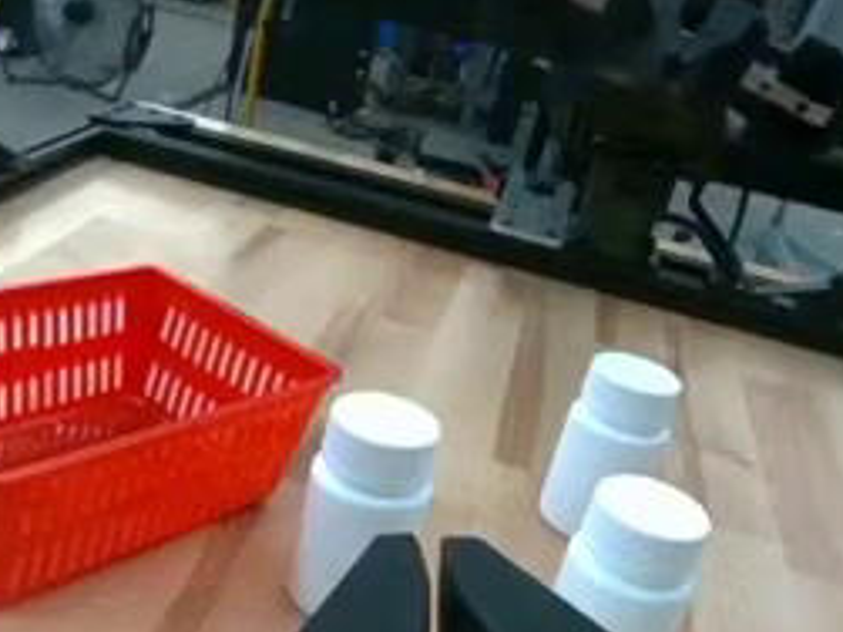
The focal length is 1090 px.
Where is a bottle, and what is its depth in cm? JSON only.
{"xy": [367, 499], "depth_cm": 35.3}
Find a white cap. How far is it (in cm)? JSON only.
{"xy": [381, 428], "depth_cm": 36.0}
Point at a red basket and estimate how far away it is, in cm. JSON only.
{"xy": [68, 415], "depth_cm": 49.8}
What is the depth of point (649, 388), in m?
0.462
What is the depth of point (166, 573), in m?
0.401
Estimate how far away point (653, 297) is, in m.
0.769
